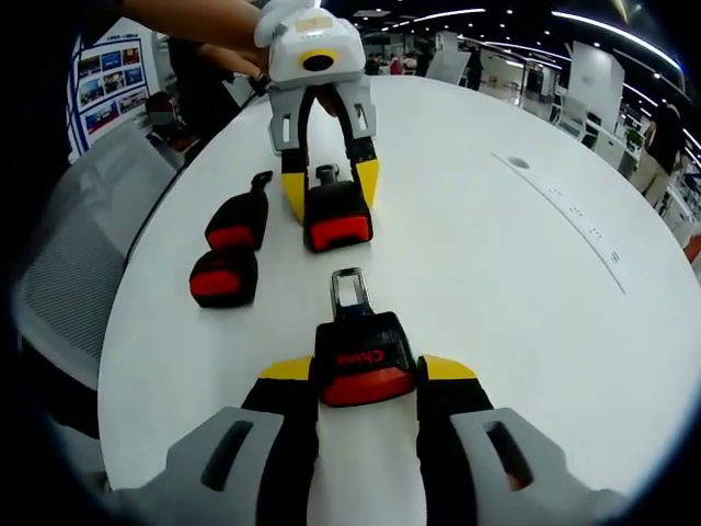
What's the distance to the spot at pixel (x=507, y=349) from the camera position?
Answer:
0.118m
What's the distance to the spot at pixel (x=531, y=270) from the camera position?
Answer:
0.156m
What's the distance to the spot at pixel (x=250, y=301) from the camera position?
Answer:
0.157m
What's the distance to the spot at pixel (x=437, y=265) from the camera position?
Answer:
0.168m
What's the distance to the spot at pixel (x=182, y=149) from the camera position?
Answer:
1.354m
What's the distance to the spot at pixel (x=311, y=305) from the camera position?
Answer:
0.154m
